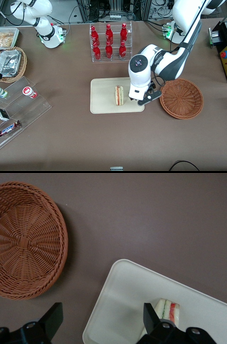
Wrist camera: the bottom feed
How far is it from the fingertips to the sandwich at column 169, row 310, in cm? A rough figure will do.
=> Close to 22 cm.
